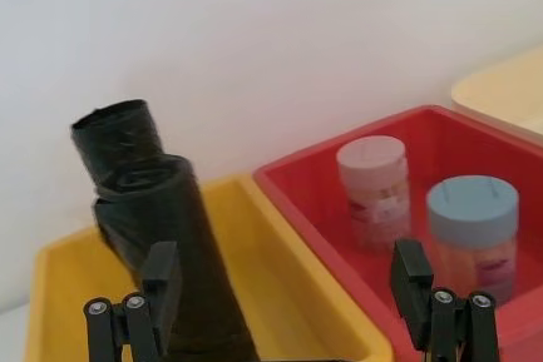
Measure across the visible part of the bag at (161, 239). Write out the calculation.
Real span ≈ 4.7 cm
Edge pixels: (117, 255), (209, 223)
Span in the image = √((209 - 117)² + (255 - 223)²) = 97 px
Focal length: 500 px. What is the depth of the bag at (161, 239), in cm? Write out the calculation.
Distance from the camera = focal length · real span / span in the image = 500 · 4.7 / 97 = 24.2 cm
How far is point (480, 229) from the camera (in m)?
0.286
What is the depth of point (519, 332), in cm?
23.2
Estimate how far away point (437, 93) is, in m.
0.515
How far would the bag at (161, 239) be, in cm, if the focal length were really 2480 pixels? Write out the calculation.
Distance from the camera = focal length · real span / span in the image = 2480 · 4.7 / 97 = 120.2 cm
